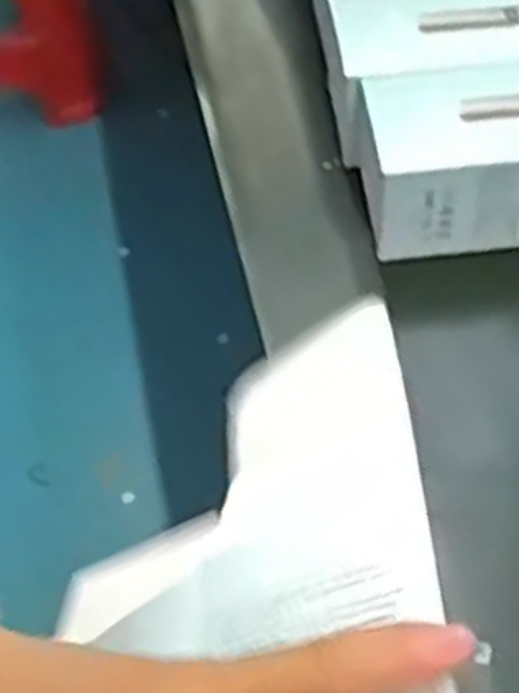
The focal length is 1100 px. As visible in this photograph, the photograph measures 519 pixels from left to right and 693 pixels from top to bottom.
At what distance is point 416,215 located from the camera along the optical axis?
1.550ft

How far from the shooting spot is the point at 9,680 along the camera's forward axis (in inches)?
8.80

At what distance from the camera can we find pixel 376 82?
48.0 centimetres

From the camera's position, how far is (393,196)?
45.8 centimetres

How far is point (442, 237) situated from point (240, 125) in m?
0.136

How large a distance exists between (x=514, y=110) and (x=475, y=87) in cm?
2.1

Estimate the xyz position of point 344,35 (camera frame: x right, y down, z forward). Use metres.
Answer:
(0.039, -0.145, 0.502)

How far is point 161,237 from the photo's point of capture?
1512 mm

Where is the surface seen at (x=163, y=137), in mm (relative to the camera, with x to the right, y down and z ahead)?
(-137, -302, 1583)

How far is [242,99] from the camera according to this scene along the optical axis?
566 millimetres

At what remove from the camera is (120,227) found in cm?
153.4

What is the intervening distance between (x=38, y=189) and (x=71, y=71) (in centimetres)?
18.0

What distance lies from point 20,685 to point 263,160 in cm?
36.8

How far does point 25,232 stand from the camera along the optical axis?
156.2 centimetres

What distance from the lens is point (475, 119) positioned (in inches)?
18.18

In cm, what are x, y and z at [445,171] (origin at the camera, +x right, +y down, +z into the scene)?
(7.8, -7.3, 45.1)
